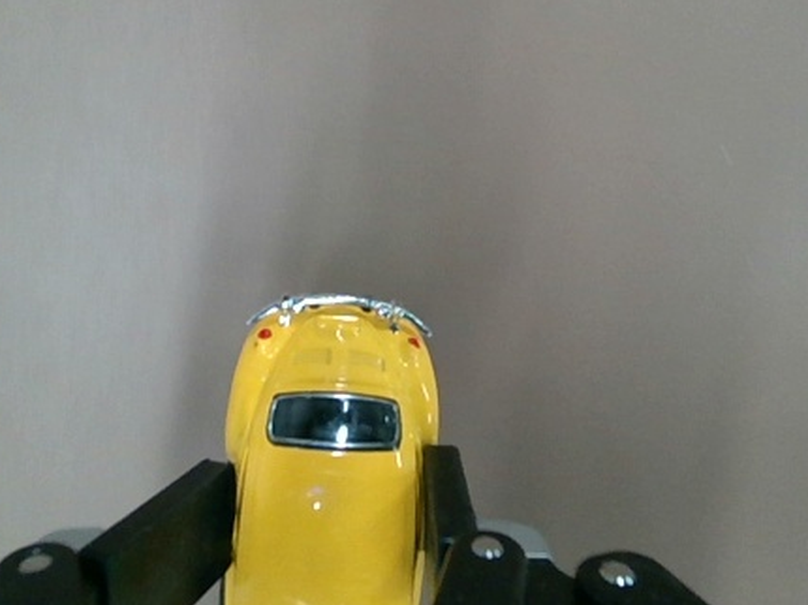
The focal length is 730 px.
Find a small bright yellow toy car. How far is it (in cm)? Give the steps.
Position in the image: (331, 419)
Edges: (238, 471), (420, 482)
Span in the image = √((420 − 238)² + (482 − 471)²) = 182 px
Real span ≈ 3.6 cm
Distance = focal length × real span ÷ span in the image = 730 × 3.6 ÷ 182 = 14.4 cm
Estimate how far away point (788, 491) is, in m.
0.36
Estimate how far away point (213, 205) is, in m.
0.31
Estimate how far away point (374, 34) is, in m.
0.33
